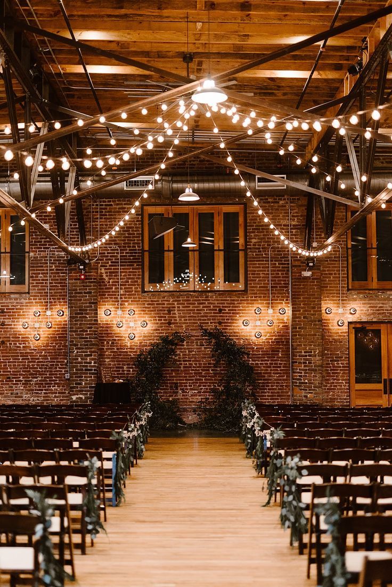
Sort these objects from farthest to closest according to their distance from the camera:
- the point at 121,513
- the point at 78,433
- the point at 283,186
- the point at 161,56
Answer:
the point at 283,186
the point at 161,56
the point at 78,433
the point at 121,513

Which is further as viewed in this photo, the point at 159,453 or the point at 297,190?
the point at 297,190

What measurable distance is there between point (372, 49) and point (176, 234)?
708 centimetres

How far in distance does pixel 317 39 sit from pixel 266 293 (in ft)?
28.4

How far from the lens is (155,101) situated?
6012 mm

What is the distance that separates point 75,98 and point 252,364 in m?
7.36

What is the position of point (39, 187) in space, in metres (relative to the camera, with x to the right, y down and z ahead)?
(-3.60, -2.46, 13.30)

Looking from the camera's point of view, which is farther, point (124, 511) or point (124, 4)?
point (124, 4)

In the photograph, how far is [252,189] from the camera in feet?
44.9

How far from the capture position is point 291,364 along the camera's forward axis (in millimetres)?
14227

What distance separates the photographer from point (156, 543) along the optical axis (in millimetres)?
5520

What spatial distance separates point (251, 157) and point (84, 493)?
10866 mm

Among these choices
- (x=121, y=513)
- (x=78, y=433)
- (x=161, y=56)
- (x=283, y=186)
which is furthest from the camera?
(x=283, y=186)

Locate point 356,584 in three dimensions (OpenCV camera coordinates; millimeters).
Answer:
(1246, 2257, 4477)

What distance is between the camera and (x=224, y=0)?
786cm

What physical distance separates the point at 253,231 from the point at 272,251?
27.3 inches

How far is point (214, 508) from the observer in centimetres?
675

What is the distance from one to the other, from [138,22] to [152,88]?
2.34 meters

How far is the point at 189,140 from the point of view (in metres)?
13.8

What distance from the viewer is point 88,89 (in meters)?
11.0

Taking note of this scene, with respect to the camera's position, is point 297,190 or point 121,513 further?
point 297,190

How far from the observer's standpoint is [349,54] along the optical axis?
9.23 metres

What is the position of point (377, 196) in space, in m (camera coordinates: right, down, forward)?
(2.54, -1.36, 8.07)
